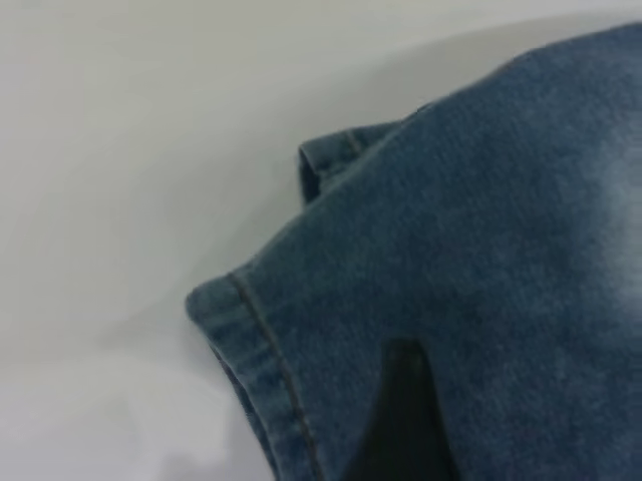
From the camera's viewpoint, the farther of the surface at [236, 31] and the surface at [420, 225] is the surface at [236, 31].
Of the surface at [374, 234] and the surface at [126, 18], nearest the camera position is the surface at [374, 234].
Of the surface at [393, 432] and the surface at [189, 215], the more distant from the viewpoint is the surface at [189, 215].
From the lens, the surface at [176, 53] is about 25 centimetres away.
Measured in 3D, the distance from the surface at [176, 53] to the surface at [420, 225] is 13 centimetres.
